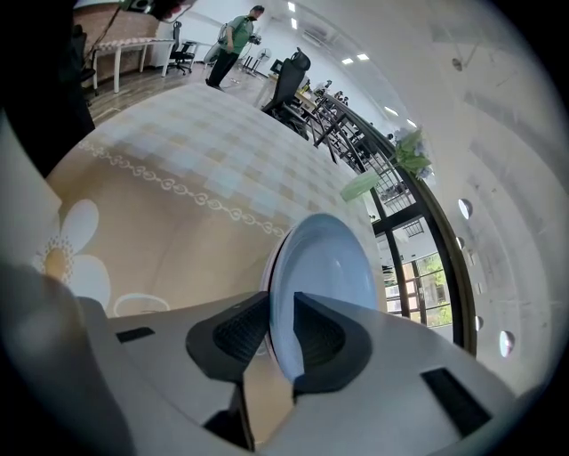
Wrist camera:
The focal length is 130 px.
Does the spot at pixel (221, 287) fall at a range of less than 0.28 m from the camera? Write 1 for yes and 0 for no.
1
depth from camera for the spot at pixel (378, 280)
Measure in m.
About 0.342 m.
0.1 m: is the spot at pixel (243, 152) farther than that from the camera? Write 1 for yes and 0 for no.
1
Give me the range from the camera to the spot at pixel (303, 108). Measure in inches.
About 49.4 in.
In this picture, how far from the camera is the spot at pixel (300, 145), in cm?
About 41.7 cm.
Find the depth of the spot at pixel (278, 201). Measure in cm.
About 23.9 cm.
